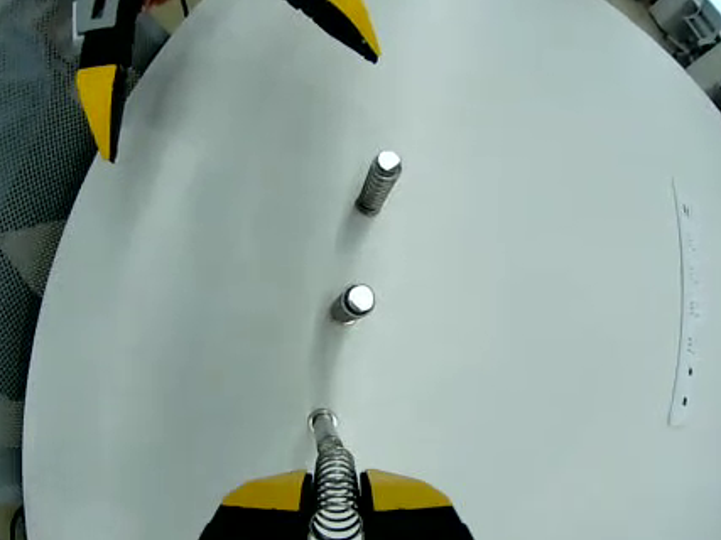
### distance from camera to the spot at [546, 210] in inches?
about 10.2in

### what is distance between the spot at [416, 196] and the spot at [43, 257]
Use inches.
about 12.1in

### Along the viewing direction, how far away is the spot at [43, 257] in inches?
about 8.4in

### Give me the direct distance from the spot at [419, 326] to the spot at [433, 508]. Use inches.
about 5.9in

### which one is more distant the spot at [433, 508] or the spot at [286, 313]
the spot at [286, 313]

